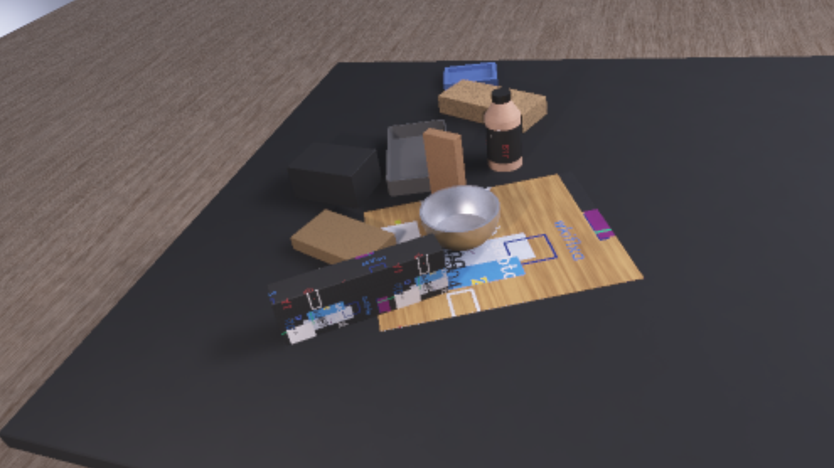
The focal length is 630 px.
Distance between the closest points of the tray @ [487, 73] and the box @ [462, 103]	2.4 cm
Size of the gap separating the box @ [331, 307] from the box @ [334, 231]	4.1 cm
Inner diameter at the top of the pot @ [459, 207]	10.4 cm
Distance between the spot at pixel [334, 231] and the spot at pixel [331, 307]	17.6 cm
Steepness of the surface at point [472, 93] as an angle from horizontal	1 degree
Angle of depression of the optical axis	37 degrees
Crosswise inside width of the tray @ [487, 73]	6.8 cm
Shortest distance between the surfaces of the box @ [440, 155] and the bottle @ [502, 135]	9.0 cm
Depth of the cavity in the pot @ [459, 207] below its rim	4.0 cm
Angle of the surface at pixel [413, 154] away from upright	90 degrees
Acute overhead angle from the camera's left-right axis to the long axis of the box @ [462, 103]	40 degrees
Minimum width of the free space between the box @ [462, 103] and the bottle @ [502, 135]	6.8 cm
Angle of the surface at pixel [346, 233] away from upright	90 degrees
